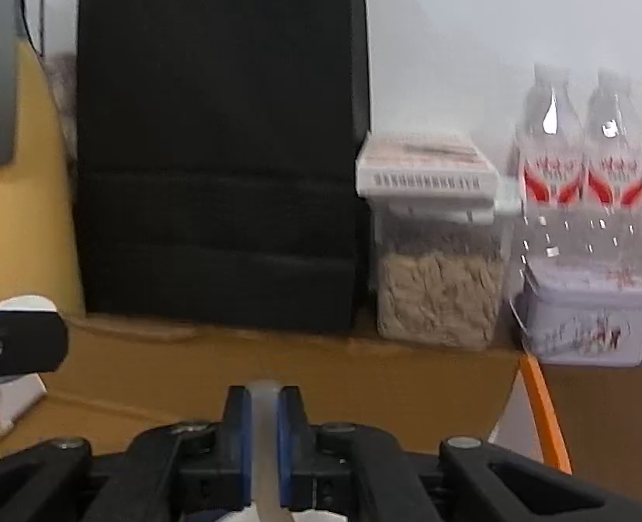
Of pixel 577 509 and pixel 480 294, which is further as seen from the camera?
pixel 480 294

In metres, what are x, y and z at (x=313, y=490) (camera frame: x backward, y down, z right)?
(-0.089, 0.037, -0.001)

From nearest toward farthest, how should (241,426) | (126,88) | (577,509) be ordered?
(577,509), (241,426), (126,88)

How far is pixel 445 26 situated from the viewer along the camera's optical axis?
496 millimetres

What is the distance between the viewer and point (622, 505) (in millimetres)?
65

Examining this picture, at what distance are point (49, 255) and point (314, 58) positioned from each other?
0.251m

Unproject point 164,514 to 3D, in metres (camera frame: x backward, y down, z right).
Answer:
(-0.071, 0.034, -0.020)

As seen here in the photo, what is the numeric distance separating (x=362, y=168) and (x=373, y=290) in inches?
5.80

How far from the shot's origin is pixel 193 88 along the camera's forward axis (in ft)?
1.477

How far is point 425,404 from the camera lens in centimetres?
30.8

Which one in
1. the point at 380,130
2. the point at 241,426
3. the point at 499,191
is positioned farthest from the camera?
the point at 380,130

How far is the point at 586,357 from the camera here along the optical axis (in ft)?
1.374

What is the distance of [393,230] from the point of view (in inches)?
17.10

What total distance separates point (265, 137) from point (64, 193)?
167mm

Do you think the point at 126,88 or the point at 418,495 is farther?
the point at 126,88

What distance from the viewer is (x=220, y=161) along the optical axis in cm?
46.1

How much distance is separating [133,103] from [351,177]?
0.652 ft

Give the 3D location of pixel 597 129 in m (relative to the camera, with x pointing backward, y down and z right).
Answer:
(-0.469, -0.117, 0.251)

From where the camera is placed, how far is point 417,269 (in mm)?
436

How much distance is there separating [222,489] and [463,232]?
35.7 centimetres

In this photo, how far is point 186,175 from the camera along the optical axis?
0.471m

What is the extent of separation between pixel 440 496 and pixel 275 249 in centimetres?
39.0

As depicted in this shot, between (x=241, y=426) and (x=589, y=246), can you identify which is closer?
(x=241, y=426)
